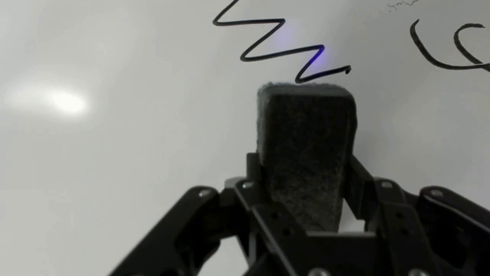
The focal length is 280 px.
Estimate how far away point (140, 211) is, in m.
0.235
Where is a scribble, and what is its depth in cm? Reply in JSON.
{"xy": [283, 52], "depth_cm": 23.6}
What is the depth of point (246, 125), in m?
0.235
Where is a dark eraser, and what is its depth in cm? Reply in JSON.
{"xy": [308, 126], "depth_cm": 14.2}
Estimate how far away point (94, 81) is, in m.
0.243
